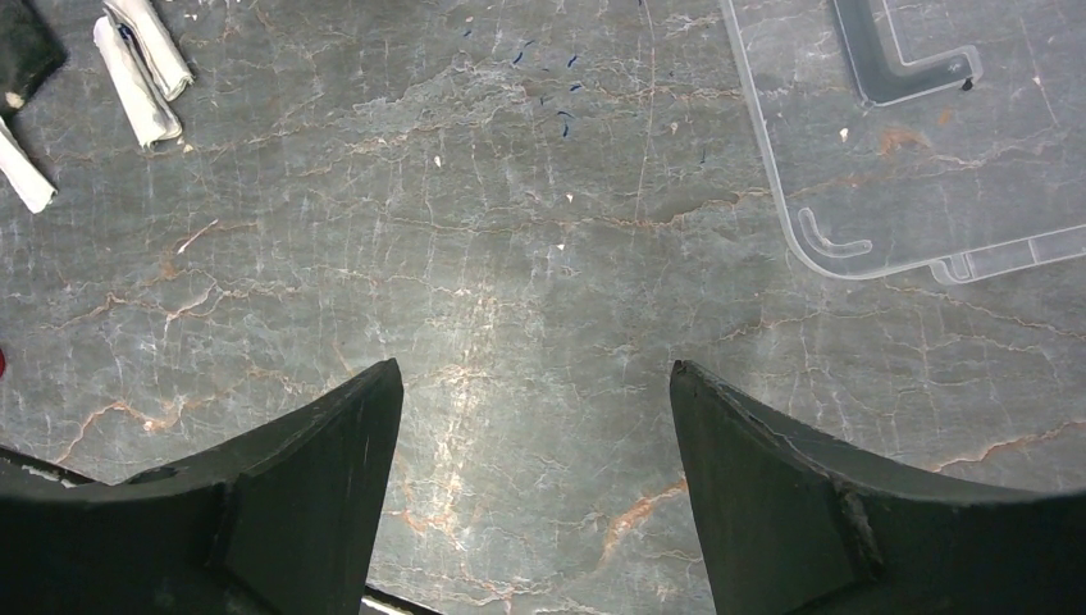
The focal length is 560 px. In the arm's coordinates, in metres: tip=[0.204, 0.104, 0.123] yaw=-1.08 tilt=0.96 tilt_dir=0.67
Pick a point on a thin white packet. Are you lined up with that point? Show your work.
Thin white packet: pixel (174, 80)
Where the gripper would land if lowered vertically: (597, 357)
Gap right in the picture ~ -0.244 m
Gap up in the picture ~ 0.158 m
Picture right, in the arm's axes = (cos(yaw), sin(yaw)) = (cos(-1.08), sin(-1.08)) = (0.471, -0.882)
Picture up, in the arm's axes = (-sin(yaw), cos(yaw)) = (0.882, 0.471)
Move = gap right * picture right + gap up * picture up = -0.244 * (0.471, -0.882) + 0.158 * (0.882, 0.471) = (0.024, 0.290) m
Target = tip + move = (0.204, 0.104) + (0.024, 0.290) = (0.228, 0.394) m
Distance to move = sqrt(0.024**2 + 0.290**2) = 0.291 m
Lined up (within 0.02 m)? 0.291 >= 0.02, so no
